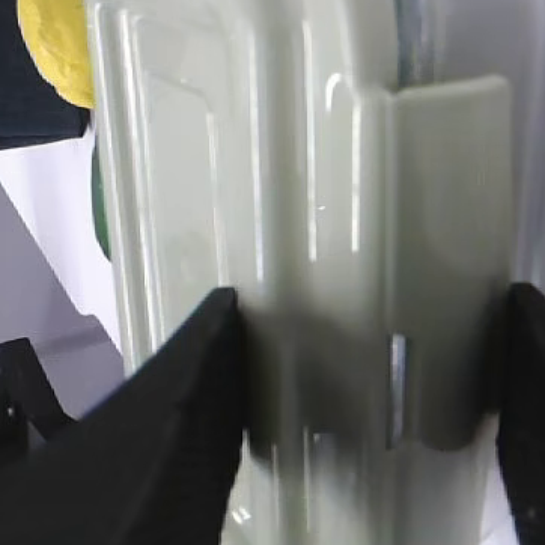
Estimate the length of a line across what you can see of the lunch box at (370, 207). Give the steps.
Real span: about 8.7 cm
Opposite edges: (107, 207), (542, 207)
Apparent span = 542 - 107 = 435 px
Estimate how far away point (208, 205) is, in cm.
11.9
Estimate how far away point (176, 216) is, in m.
0.132
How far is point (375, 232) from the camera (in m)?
0.091
